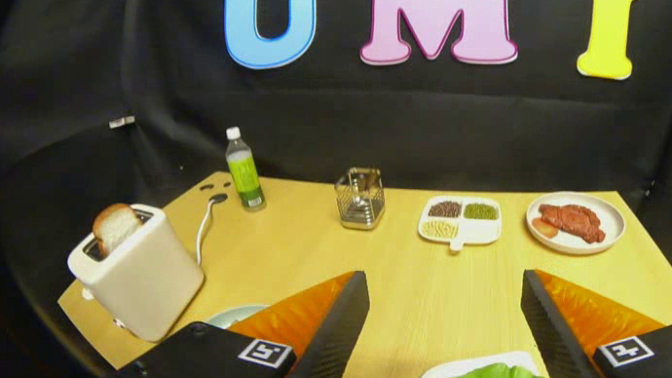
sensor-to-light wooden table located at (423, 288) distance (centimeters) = 45.3
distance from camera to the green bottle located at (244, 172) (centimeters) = 71.2
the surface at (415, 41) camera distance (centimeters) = 61.3
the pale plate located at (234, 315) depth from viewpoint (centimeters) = 41.9
